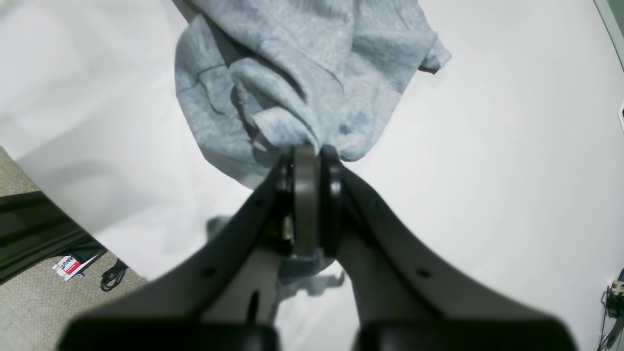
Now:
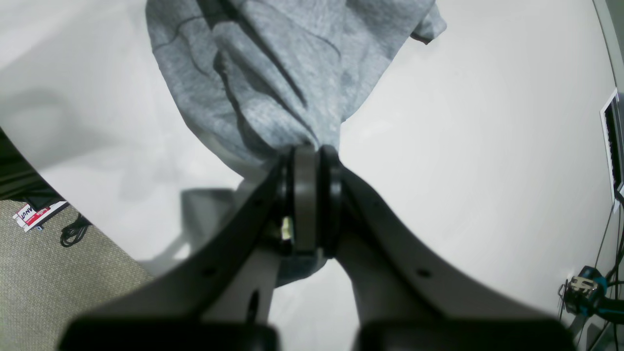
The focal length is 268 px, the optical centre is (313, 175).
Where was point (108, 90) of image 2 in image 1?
[151, 154]
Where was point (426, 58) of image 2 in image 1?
[435, 86]
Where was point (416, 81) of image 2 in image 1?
[428, 108]
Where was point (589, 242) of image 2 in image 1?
out of view
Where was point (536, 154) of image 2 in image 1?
[559, 163]
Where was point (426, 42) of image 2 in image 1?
[433, 72]
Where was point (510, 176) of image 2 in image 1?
[536, 188]
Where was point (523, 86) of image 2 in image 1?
[535, 98]
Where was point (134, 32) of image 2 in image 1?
[171, 101]
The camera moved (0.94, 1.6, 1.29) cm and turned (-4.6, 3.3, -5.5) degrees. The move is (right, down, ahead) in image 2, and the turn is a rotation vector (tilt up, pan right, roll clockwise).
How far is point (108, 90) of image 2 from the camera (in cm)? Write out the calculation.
Match in image 1: (151, 154)
Lens distortion: small
Without the rotation = (151, 154) rotated by (4.6, -3.3, 5.5) degrees = (131, 114)
Parallax in y = 114 - 90 = 24 px
Pixels from centre = 114 - 175 = -61 px
Depth = (focal length * move down - pixels from centre * move ahead) / parallax = (268 * 1.6 - (-61) * 1.29) / 24 = (428.8 - (-78.69)) / 24 = 507.49 / 24 = 21.1 cm
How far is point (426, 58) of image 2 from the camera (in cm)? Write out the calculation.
Match in image 1: (435, 86)
Lens distortion: small
Without the rotation = (435, 86) rotated by (4.6, -3.3, 5.5) degrees = (429, 76)
Parallax in y = 76 - 58 = 18 px
Pixels from centre = 76 - 175 = -99 px
Depth = (focal length * move down - pixels from centre * move ahead) / parallax = (268 * 1.6 - (-99) * 1.29) / 18 = (428.8 - (-127.71)) / 18 = 556.51 / 18 = 30.9 cm
